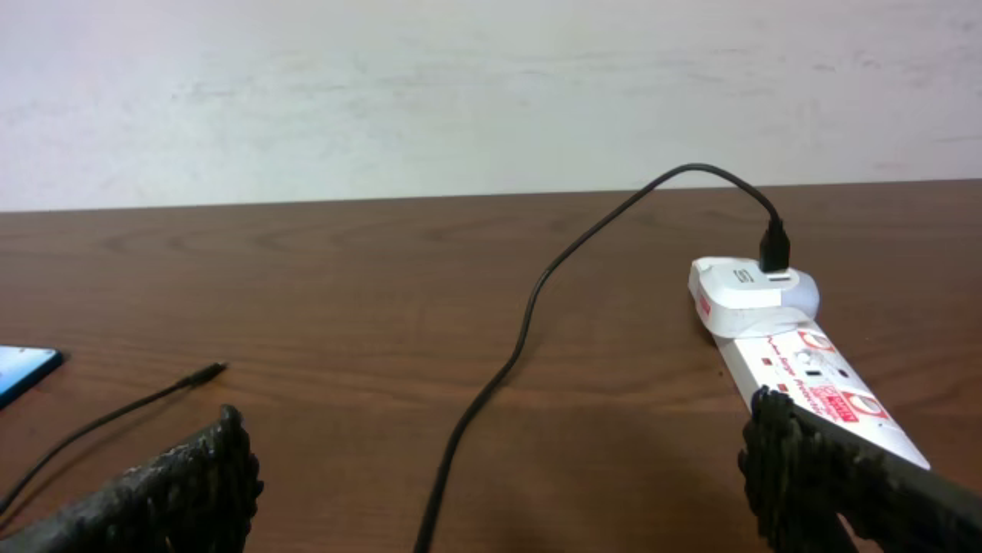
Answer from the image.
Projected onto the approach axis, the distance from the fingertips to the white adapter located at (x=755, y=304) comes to 203 millimetres.
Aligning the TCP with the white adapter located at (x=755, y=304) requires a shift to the right.
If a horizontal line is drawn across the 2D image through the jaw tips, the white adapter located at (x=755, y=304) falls above it.
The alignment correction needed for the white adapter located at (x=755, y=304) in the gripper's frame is 167 millimetres right and 75 millimetres down.
